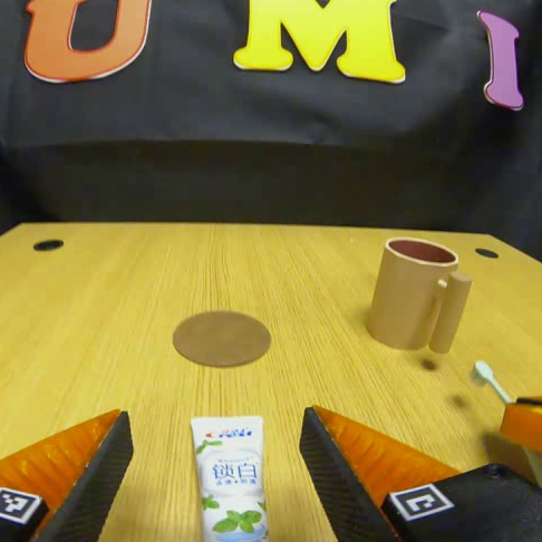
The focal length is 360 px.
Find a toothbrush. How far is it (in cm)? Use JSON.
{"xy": [490, 377], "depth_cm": 21.2}
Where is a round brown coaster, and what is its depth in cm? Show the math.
Position in the image: (222, 338)
Endpoints: (173, 339), (271, 339)
Size in pixels = 271 - 173 = 98 px
True size ~ 9.0 cm
Depth = focal length * true size / size in pixels = 360 * 9.0 / 98 = 33.1 cm
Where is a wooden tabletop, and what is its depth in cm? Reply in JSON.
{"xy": [47, 352], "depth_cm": 28.5}
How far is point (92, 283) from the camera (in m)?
0.421
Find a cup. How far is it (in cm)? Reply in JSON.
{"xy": [415, 294], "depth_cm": 27.6}
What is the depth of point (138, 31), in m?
0.498
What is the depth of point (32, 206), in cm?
63.6
